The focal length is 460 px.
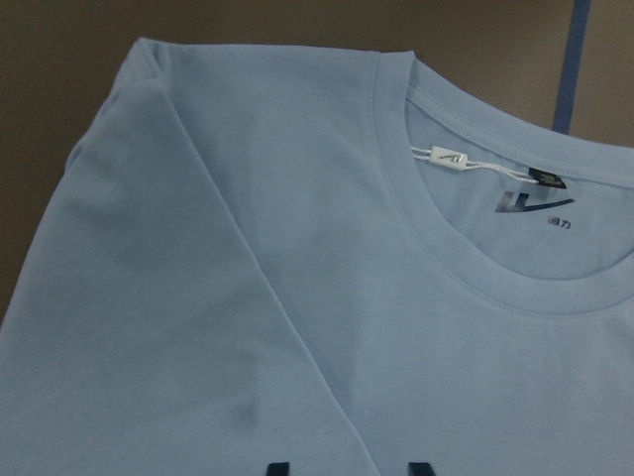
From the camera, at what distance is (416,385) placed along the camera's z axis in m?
0.20

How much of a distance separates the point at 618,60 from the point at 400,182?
0.15 m

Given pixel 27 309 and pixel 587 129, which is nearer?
pixel 27 309

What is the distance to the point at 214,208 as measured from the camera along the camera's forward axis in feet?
0.66

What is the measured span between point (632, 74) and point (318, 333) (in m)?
0.23

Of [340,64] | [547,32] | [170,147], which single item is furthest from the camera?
[547,32]

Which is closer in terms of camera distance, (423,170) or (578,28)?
(423,170)

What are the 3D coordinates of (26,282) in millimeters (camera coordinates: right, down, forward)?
(-116, 17, 183)

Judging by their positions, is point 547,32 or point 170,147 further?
point 547,32

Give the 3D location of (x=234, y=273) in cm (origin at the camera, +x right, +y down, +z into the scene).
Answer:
(-3.6, 1.4, 19.8)

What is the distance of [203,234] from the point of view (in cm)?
19.9

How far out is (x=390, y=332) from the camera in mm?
205

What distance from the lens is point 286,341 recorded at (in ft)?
0.64

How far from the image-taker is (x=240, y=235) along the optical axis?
20.2 centimetres

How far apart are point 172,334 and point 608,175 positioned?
232 mm

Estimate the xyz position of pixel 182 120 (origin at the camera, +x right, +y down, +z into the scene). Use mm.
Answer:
(-61, -54, 208)

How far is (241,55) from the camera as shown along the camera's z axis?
0.22 meters

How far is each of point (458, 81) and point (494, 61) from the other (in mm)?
26

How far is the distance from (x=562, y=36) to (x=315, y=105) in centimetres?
15.0

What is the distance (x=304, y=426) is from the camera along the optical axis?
0.19m

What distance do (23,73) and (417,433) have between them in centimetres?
23.1

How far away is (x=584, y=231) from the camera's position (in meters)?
0.23

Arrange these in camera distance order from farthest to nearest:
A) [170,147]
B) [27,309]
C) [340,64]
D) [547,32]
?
[547,32]
[340,64]
[170,147]
[27,309]
